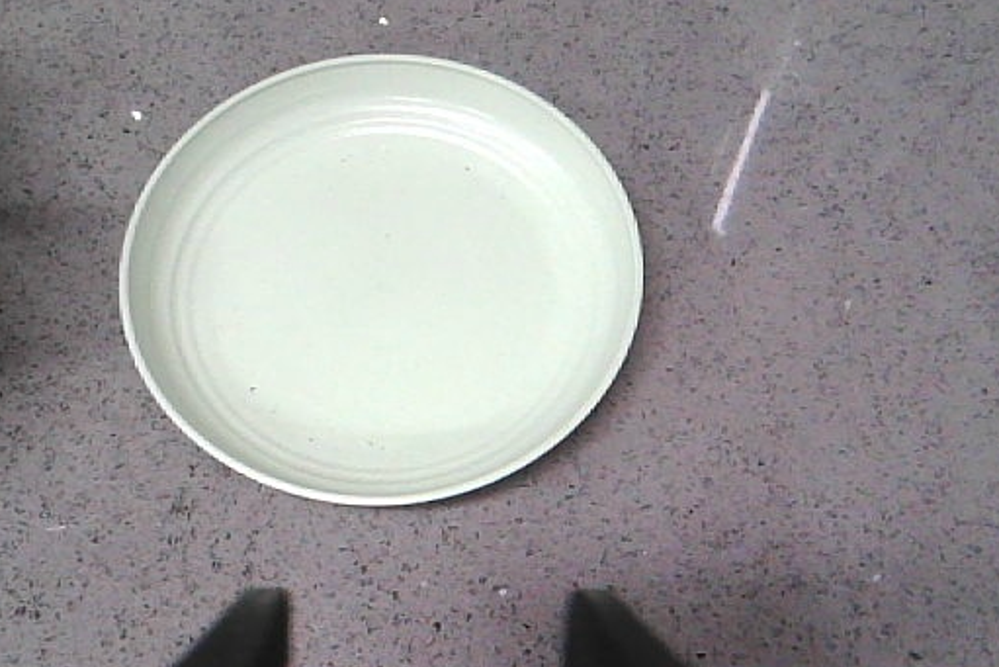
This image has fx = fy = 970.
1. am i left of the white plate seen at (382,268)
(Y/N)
N
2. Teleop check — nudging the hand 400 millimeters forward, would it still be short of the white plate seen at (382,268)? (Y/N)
N
